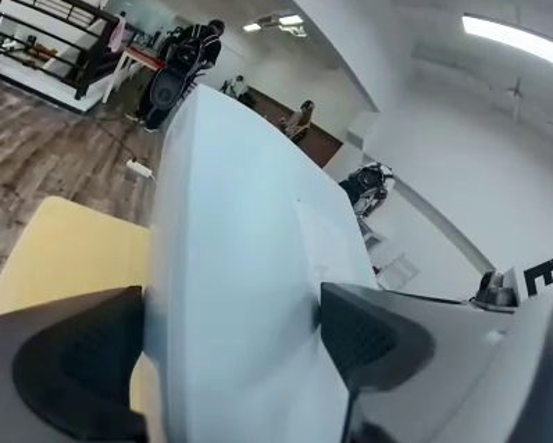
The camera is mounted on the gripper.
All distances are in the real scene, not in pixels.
### Find the distance between the spot at pixel <385, 47> and the spot at pixel <46, 160>.
roughly 4.03 meters

### The spot at pixel <378, 232> vs the spot at pixel <46, 160>: is the first one nearer the camera?
No

### distance camera the spot at pixel <100, 189>
It's roughly 1.10 meters from the lens.

### How far is the spot at pixel <389, 246> to the spot at pixel <418, 160>?
That's roughly 1.34 meters.

### So how far is the spot at pixel <378, 232> from the spot at pixel <368, 92>?
It comes to 2.09 meters.

### what is distance of the spot at pixel <385, 47> to the camera
The camera is 2.28 meters from the spot at pixel <385, 47>.

### does the camera sit more than 6 meters from the spot at pixel <368, 92>
No

